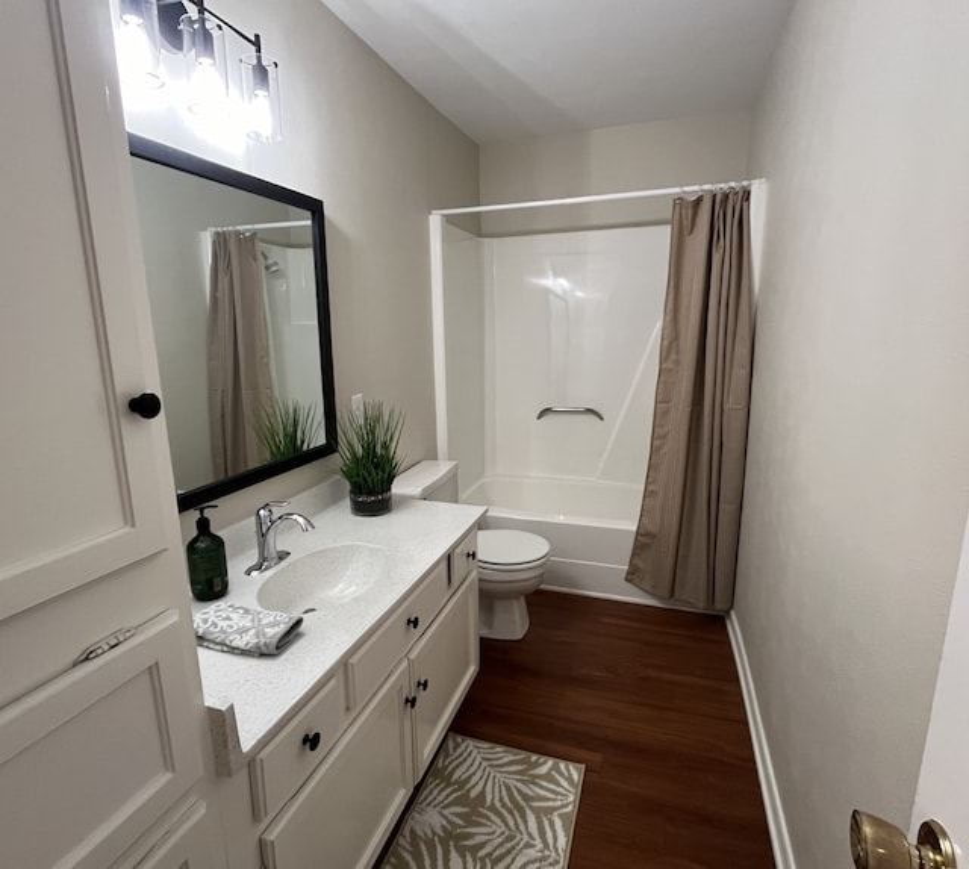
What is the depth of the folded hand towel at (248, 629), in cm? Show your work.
Edge pixels: (193, 620), (293, 637)
Physical span ~ 21.3 cm
Span in pixels = sqrt((293 - 193)**2 + (637 - 620)**2) = 101 px
Focal length ~ 540 px
Depth = focal length * physical span / span in pixels = 540 * 21.3 / 101 = 113.9 cm
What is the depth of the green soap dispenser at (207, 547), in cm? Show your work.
Edge pixels: (201, 506), (210, 602)
Physical span ~ 23.3 cm
Span in pixels = sqrt((210 - 201)**2 + (602 - 506)**2) = 96 px
Depth = focal length * physical span / span in pixels = 540 * 23.3 / 96 = 131.1 cm
